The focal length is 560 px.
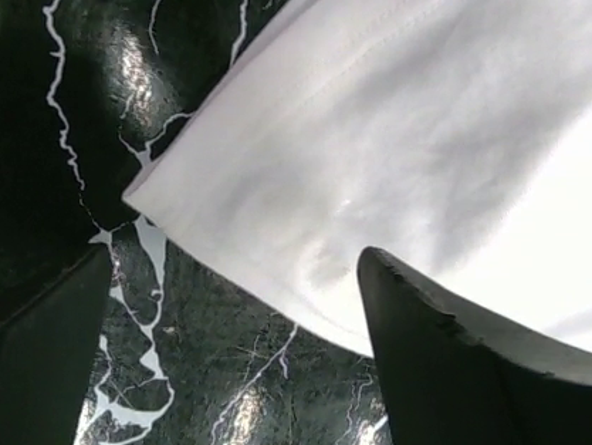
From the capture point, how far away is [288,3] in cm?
14.2

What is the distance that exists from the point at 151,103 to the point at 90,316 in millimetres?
55

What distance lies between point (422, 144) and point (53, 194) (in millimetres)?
105

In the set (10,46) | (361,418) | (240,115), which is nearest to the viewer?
(10,46)

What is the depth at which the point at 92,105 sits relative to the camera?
13.1 centimetres

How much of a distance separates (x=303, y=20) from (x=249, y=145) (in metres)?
0.04

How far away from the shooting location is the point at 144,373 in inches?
6.70

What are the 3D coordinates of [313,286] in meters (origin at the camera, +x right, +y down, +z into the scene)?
(0.005, 0.020, 0.182)

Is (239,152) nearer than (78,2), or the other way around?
(78,2)

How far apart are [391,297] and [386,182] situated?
0.181ft

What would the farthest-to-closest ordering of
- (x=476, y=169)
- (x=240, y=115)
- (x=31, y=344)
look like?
(x=476, y=169) → (x=240, y=115) → (x=31, y=344)

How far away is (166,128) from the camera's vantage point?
142 mm

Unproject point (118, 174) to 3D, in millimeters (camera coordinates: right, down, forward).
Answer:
(-46, -13, 141)

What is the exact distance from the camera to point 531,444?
0.07 meters

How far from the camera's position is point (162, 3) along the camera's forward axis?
12.8 centimetres

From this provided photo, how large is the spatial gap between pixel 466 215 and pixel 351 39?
0.214 feet

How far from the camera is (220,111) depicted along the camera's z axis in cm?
14.4

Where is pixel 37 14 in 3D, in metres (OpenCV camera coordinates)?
(-0.058, -0.047, 0.117)

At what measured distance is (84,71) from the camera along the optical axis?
12.7 centimetres

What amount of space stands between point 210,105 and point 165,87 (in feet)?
0.04

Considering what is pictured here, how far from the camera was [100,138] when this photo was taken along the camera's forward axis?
0.443ft

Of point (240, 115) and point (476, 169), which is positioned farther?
point (476, 169)
